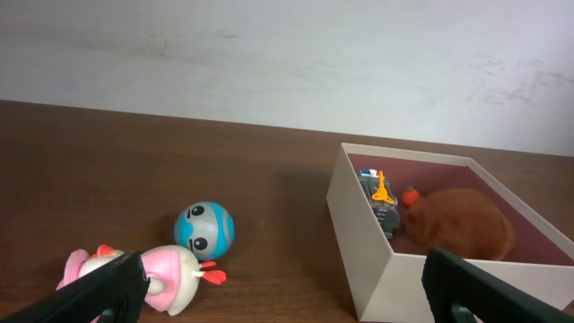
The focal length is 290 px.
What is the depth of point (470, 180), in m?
0.387
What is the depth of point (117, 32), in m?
0.512
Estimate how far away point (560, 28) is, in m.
0.597
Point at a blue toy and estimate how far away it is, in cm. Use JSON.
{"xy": [204, 231], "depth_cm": 27.0}
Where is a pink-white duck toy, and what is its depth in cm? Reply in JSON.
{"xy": [172, 266], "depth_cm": 23.3}
